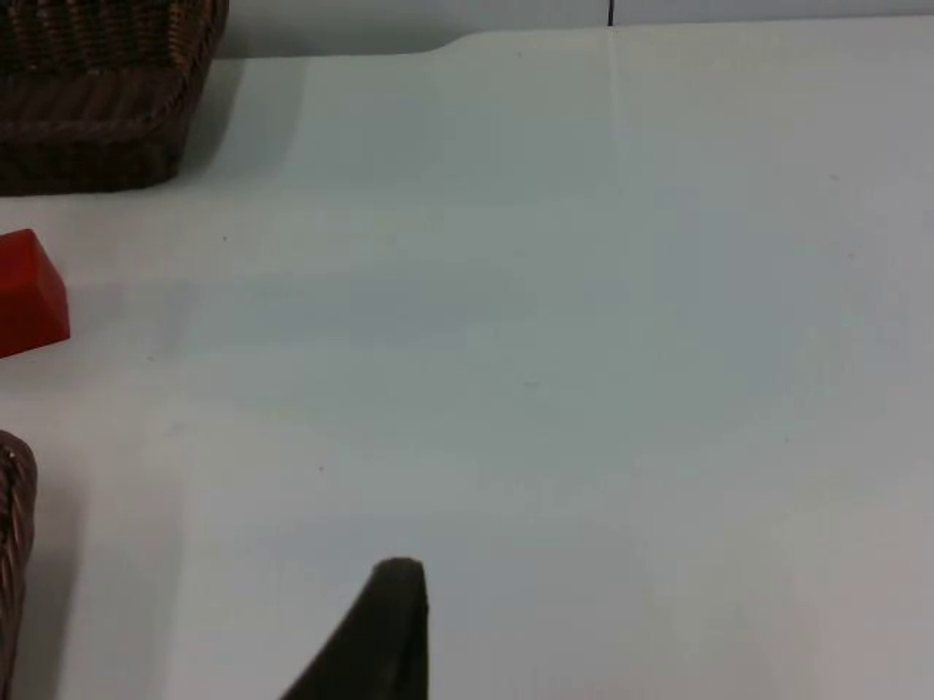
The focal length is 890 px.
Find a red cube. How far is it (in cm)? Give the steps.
Location: (29, 296)
Endpoints: (35, 235), (35, 347)
Span in pixels = 347 − 235 = 112 px
True span ≈ 6.6 cm
Distance = focal length × true span ÷ span in pixels = 890 × 6.6 ÷ 112 = 52.4 cm
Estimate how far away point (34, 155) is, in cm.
58.2
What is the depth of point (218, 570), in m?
0.431
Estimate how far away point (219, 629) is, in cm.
41.3
